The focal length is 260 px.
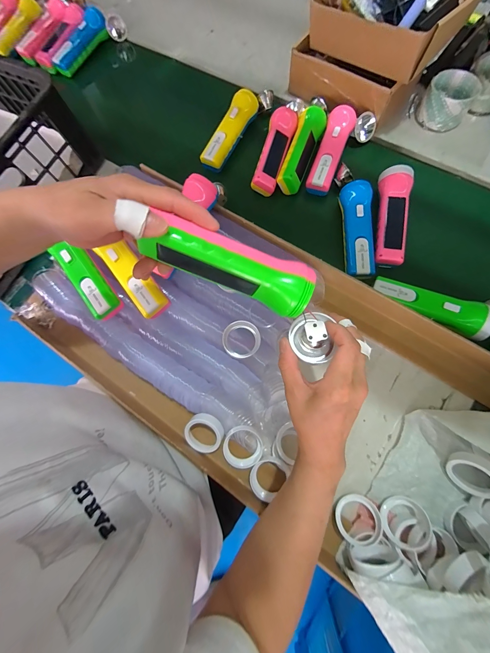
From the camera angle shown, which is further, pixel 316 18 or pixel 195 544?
pixel 316 18

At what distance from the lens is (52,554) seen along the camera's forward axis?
0.171 metres

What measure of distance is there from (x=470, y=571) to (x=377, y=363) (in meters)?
0.232

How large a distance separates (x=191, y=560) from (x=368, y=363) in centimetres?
33.8

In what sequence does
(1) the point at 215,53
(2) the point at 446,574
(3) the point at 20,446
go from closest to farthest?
(3) the point at 20,446
(2) the point at 446,574
(1) the point at 215,53

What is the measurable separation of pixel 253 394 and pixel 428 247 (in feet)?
1.321

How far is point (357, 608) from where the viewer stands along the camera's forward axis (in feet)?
2.587

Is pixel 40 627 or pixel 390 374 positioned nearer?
pixel 40 627

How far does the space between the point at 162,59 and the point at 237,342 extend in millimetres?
728

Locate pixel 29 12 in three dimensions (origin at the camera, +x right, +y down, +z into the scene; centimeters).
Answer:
(-53.1, -77.4, 63.7)

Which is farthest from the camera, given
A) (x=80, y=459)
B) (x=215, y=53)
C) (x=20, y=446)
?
(x=215, y=53)

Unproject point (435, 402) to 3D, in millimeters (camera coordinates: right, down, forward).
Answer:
(268, 107, 364)

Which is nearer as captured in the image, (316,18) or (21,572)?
(21,572)

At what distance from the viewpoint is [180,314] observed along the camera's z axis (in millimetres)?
403

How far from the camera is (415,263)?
1.484 feet

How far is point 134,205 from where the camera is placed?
0.623ft

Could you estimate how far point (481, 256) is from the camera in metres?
0.440

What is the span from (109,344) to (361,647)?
103.7cm

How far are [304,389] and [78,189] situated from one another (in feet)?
0.816

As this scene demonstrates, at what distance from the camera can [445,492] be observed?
34.2 cm

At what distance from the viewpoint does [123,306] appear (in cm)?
40.5

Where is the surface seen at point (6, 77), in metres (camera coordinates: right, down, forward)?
(-0.422, -0.441, 0.458)

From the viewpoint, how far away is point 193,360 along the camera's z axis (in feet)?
1.298
